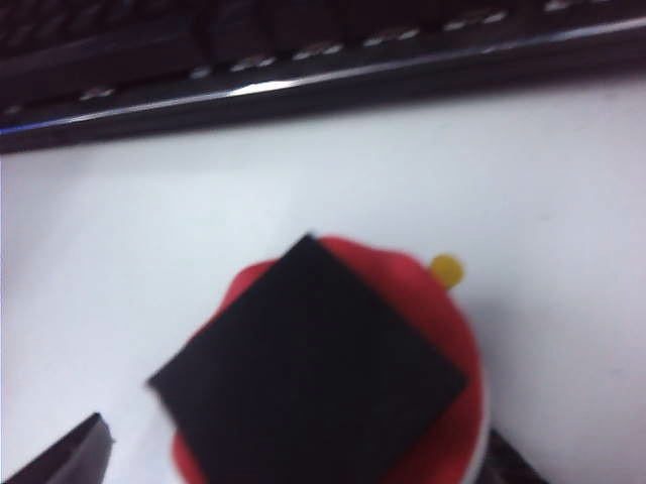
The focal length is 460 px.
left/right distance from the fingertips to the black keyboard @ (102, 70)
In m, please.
Left by 0.078 meters
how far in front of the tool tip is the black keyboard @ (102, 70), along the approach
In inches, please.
About 4.6 inches
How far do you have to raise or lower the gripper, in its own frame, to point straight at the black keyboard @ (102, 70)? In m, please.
Up by 0.046 meters
